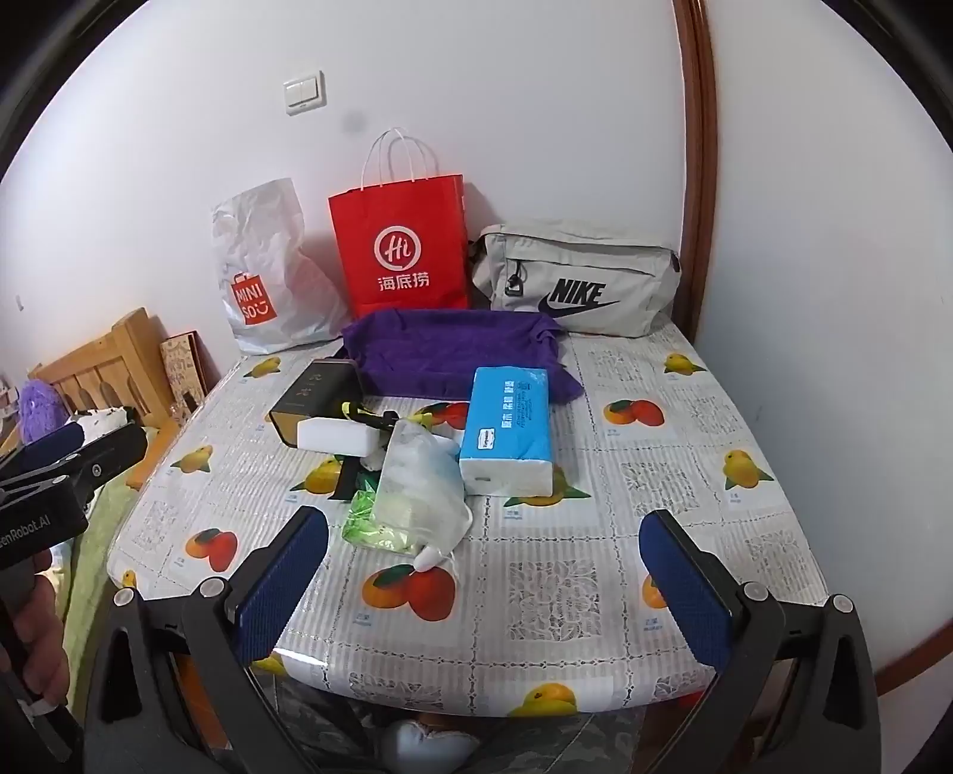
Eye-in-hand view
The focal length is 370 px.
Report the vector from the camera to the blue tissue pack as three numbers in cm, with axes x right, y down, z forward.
1.9, 4.2, 34.3
